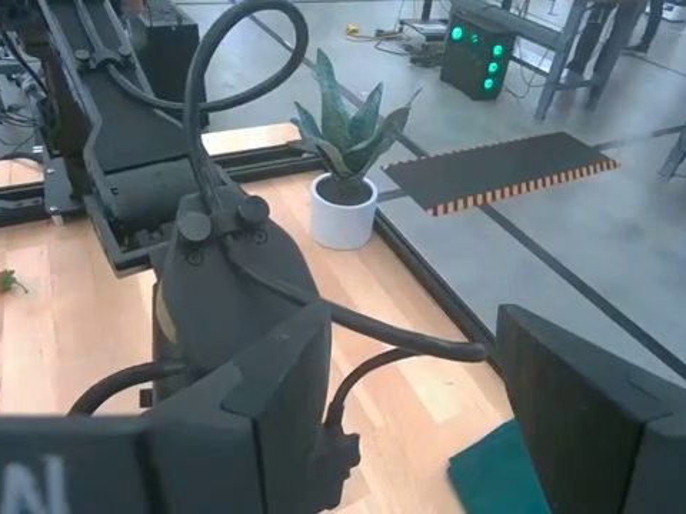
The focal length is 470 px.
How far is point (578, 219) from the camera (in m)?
2.46
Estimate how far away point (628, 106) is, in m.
3.86
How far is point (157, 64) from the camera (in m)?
2.45
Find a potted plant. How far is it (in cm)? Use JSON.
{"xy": [349, 140], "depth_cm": 59.0}
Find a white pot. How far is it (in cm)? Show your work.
Pixel: (339, 222)
Endpoints: (312, 211), (375, 211)
Span in the image = 375 - 312 = 63 px
Actual span ≈ 8.9 cm
Depth = focal length · actual span / span in the image = 470 · 8.9 / 63 = 66.4 cm
